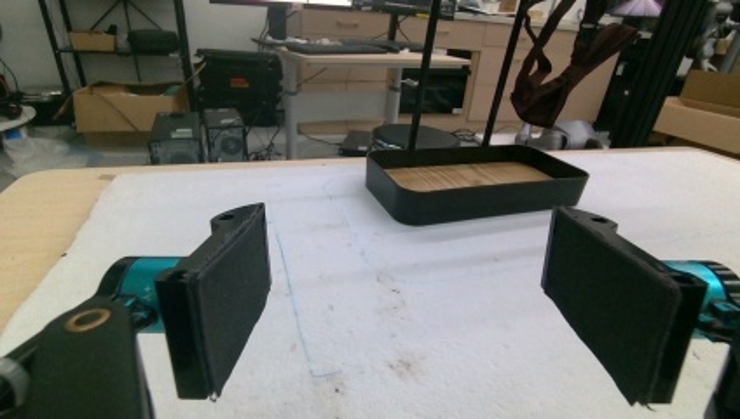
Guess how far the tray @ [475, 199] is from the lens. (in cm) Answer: 31.4 centimeters, roughly.
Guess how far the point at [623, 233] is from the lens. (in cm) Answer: 32.6 centimeters, roughly.
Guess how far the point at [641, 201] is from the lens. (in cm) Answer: 39.1 centimeters, roughly.
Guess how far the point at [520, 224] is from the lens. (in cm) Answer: 32.3 centimeters, roughly.
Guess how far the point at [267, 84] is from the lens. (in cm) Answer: 250.5 centimeters, roughly.
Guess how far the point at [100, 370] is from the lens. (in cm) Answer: 4.8 centimeters, roughly.
